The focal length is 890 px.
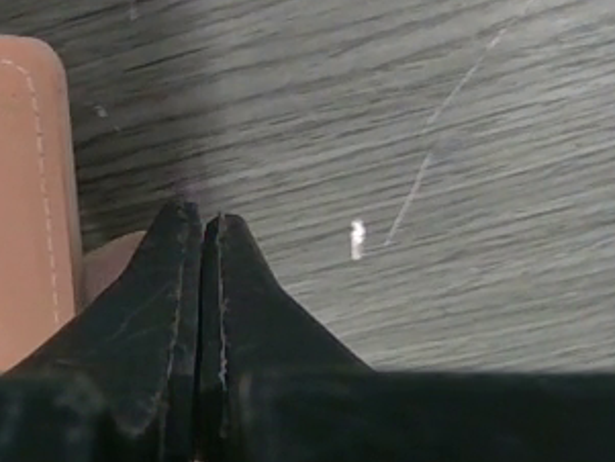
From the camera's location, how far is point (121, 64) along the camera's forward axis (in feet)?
0.500

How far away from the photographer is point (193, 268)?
11.6 cm

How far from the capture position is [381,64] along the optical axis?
0.515 feet

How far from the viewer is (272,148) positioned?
0.162 m

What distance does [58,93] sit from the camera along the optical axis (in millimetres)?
138

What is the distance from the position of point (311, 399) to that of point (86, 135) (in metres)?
0.131

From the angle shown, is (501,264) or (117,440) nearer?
(117,440)

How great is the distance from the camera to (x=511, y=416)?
0.117 feet

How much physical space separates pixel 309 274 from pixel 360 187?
0.021 metres

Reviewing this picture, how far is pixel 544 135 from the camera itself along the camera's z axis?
16.6 centimetres

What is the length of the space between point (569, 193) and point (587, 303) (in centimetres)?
2.5

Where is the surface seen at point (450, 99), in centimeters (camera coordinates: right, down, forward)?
(2.5, -2.4, 16.1)

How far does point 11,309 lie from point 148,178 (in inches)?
1.34

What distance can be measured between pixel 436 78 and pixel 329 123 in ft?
0.067

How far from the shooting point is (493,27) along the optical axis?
15.6 centimetres

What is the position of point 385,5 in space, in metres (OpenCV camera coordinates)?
(0.013, -0.039, 0.152)

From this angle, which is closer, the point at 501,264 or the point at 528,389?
the point at 528,389

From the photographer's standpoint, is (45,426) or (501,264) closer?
(45,426)

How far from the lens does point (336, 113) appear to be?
160mm

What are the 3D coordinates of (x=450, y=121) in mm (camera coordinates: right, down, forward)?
(26, -20, 163)

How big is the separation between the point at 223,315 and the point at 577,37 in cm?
9.3
